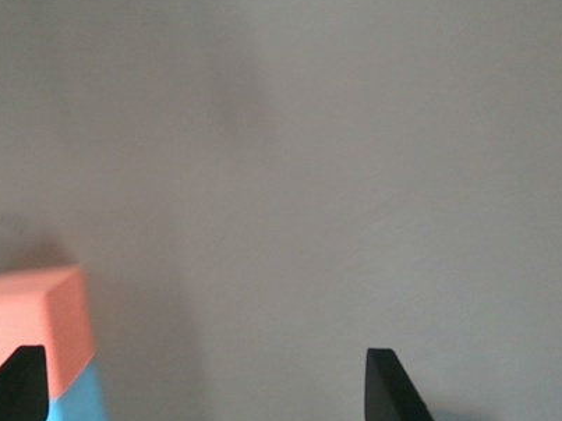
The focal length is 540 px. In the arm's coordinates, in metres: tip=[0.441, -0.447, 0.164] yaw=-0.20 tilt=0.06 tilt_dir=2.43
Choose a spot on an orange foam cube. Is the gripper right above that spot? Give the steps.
Orange foam cube: pixel (13, 322)
Where the gripper would land: (239, 257)
Offset right in the image ≈ -0.119 m
Offset up in the image ≈ -0.021 m
Image right, in the arm's axes = (cos(yaw), sin(yaw)) = (cos(-0.20), sin(-0.20)) = (0.980, -0.199)
Image up, in the arm's axes = (-sin(yaw), cos(yaw)) = (0.199, 0.980)
Move = offset right × image right + offset up × image up = -0.119 × (0.980, -0.199) + (-0.021) × (0.199, 0.980) = (-0.121, 0.003) m
Goal = tip + move = (0.441, -0.447) + (-0.121, 0.003) = (0.320, -0.444) m
Length of the move = √((-0.121)² + 0.003²) = 0.121 m
Lined up (within 0.02 m)? 0.121 ≥ 0.02, so no
